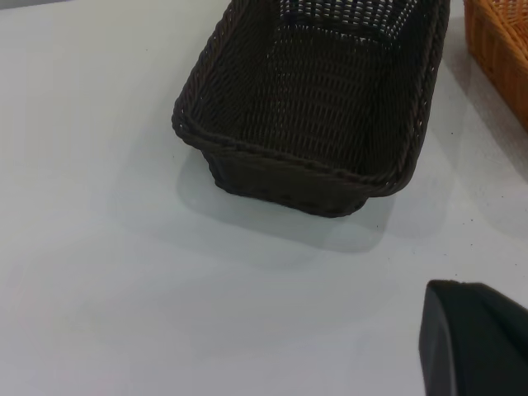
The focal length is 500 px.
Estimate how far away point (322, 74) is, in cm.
56.5
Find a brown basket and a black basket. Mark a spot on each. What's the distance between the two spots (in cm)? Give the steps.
Brown basket: pixel (496, 22), depth ≈ 49.6 cm
Black basket: pixel (303, 105), depth ≈ 53.9 cm
Offset in the image plane ≈ 19.8 cm
Depth offset = 53.9 − 49.6 = 4.3 cm
Total distance = √(offset in the image plane² + depth offset²) = √(19.8² + 4.3²) = 20.3 cm
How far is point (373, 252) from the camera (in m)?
0.456
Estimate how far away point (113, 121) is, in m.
0.533
